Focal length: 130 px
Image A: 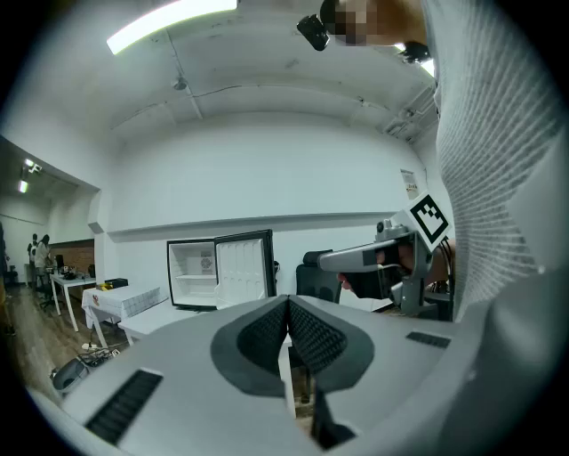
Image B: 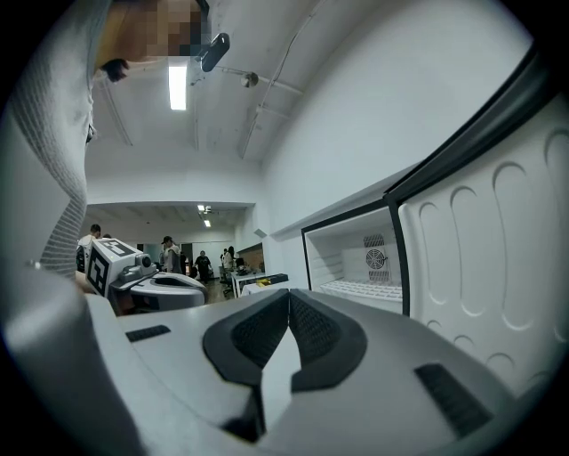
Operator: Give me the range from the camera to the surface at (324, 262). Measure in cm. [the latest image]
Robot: About 56 centimetres from the camera.
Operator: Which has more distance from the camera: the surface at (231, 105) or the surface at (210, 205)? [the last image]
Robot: It would be the surface at (210, 205).
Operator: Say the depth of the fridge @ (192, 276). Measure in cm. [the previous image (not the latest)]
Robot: Close to 83 centimetres.
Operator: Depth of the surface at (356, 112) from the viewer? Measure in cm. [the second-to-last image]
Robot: Around 157 centimetres.
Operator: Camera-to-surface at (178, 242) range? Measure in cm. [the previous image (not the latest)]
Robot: Roughly 77 centimetres from the viewpoint.
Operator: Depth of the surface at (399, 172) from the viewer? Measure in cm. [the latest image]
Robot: Its depth is about 59 centimetres.
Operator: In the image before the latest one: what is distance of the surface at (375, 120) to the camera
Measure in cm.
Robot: Maybe 171 centimetres.
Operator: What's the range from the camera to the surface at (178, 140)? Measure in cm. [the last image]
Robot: I'd estimate 180 centimetres.
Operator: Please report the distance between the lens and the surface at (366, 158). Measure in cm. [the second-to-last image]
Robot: Roughly 169 centimetres from the viewpoint.
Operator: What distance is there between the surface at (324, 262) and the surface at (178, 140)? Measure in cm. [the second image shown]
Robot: Straight line: 302 centimetres.
